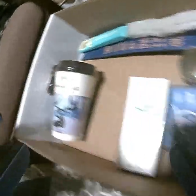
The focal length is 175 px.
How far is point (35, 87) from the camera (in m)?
0.302
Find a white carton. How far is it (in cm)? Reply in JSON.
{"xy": [143, 126], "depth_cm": 22.1}
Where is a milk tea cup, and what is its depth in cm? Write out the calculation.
Location: (72, 98)
Edge pixels: (61, 139), (78, 61)
Size in the image = √((78 − 61)² + (139 − 61)²) = 80 px
Physical size ≈ 13.9 cm
Distance = focal length × physical size ÷ size in the image = 175 × 13.9 ÷ 80 = 30.4 cm
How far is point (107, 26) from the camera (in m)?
0.324
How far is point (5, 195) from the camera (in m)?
0.069
